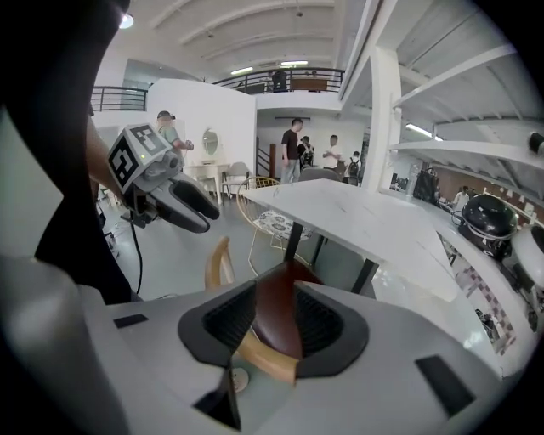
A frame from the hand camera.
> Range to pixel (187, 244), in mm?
About 1293 mm from the camera.
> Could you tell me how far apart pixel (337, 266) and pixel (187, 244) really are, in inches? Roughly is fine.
Approximately 63 in.
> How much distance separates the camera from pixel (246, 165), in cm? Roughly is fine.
Its depth is about 244 cm.
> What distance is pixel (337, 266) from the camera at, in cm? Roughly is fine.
Its depth is about 109 cm.
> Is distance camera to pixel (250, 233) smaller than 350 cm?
yes
